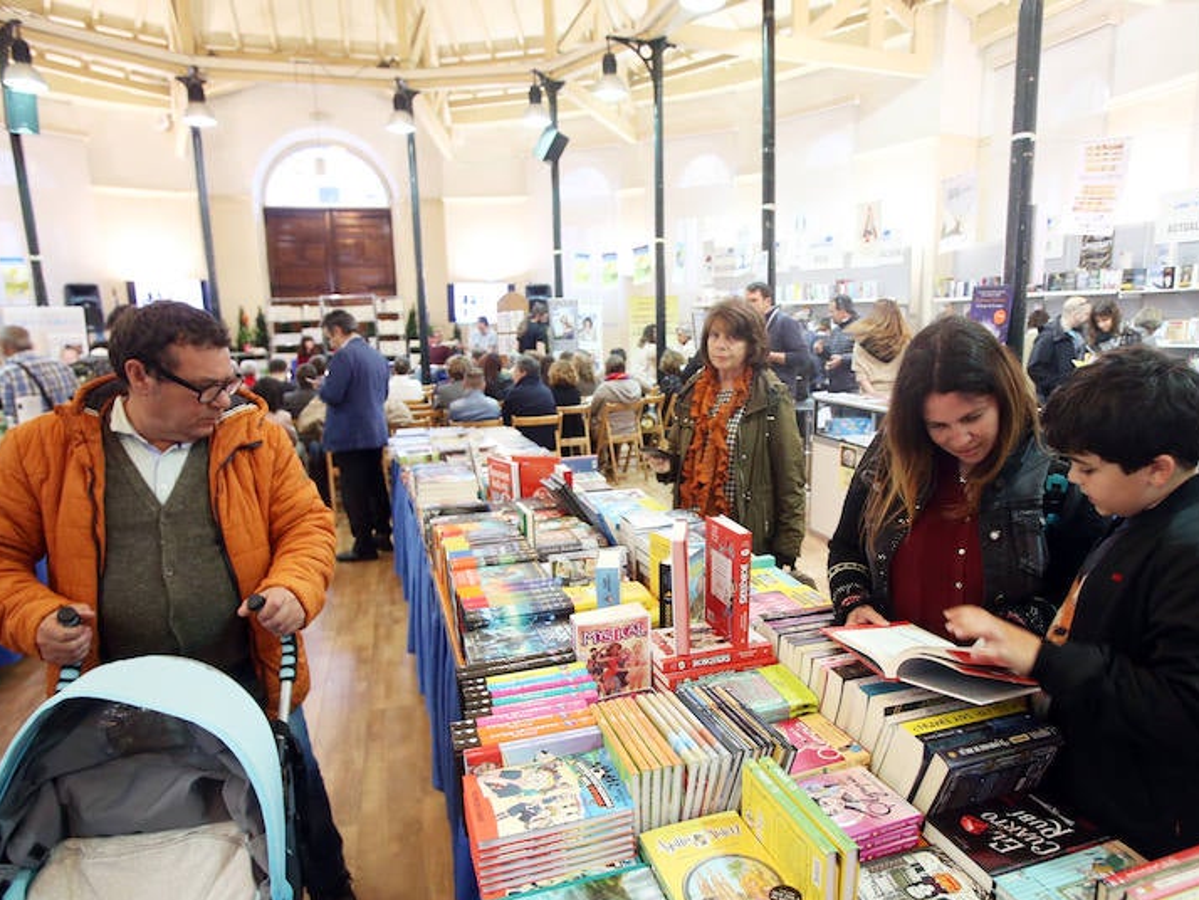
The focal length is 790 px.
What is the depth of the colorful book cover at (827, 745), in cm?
154.3
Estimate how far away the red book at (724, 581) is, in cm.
188.8
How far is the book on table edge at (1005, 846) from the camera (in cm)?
136.0
